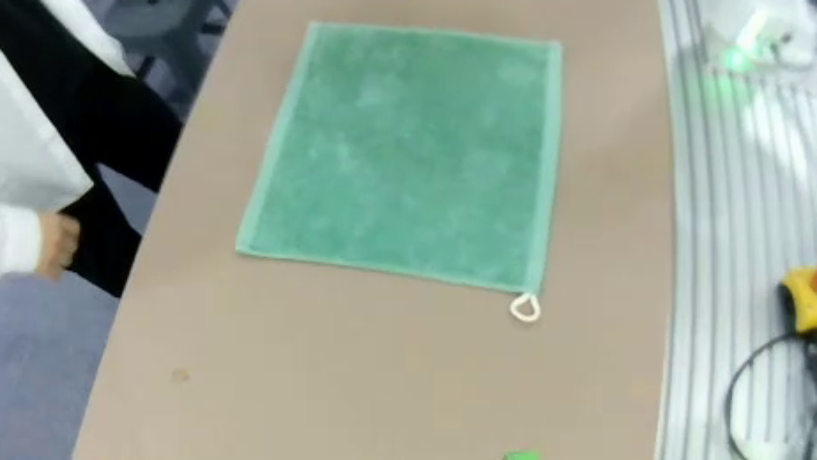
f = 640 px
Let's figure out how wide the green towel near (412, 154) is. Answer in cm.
34.0 cm
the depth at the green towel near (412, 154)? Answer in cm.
71.9 cm
